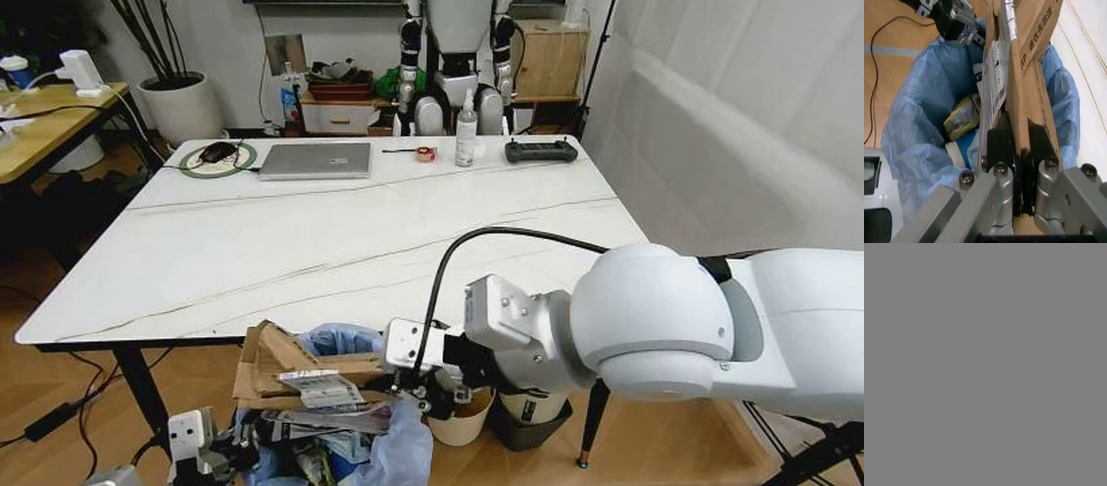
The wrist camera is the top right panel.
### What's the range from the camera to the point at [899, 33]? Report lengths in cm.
119 cm

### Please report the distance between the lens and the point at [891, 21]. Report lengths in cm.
120 cm

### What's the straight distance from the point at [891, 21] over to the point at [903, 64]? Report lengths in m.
0.28 m

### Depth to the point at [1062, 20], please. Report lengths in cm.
46 cm

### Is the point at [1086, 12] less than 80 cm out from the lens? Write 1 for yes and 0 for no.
1

